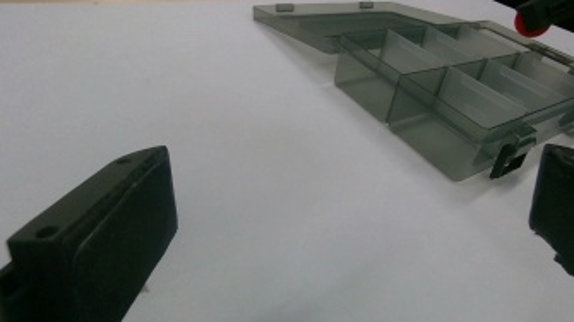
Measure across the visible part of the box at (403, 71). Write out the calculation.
Real size ≈ 28.4 cm
Opposite edges: (254, 7), (553, 135)
Size in the image = sqrt((553 - 254)^2 + (135 - 7)^2) = 325 px
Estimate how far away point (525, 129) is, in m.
0.217
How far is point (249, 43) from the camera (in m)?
0.329
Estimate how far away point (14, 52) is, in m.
0.255
